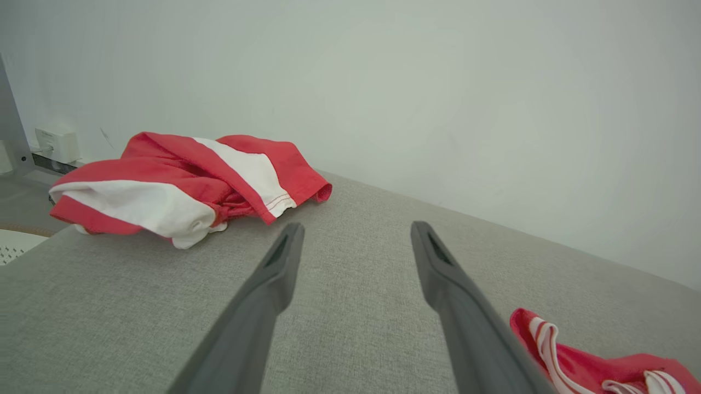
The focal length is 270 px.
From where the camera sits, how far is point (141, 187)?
0.194 meters

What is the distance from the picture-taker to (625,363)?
207 mm

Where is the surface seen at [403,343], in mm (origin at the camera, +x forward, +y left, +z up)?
(206, -42, -117)

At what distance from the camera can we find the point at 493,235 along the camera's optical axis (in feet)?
1.328

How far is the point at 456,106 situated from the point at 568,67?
0.229 meters

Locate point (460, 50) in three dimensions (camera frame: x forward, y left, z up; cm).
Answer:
(53.4, -22.6, 28.2)

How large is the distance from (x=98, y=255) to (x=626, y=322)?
546 mm

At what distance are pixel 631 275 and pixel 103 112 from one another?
1202 mm

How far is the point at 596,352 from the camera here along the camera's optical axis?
0.795 feet

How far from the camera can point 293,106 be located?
619 mm

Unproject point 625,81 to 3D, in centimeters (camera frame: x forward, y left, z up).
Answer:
(52.1, -57.1, 22.5)

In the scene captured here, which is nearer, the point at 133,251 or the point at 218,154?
the point at 133,251

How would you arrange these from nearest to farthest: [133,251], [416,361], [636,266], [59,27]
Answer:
[416,361] < [133,251] < [59,27] < [636,266]

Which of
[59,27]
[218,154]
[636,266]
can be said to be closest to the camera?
[218,154]

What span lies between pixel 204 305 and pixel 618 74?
0.798 m

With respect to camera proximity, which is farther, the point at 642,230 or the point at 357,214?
the point at 642,230

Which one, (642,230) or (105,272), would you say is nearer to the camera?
(105,272)

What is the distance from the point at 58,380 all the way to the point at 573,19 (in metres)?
0.816

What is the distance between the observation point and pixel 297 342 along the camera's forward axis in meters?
0.190

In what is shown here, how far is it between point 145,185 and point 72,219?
0.061 metres

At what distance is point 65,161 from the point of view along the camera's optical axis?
73.0 cm

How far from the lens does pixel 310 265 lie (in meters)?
0.252

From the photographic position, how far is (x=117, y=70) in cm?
63.1
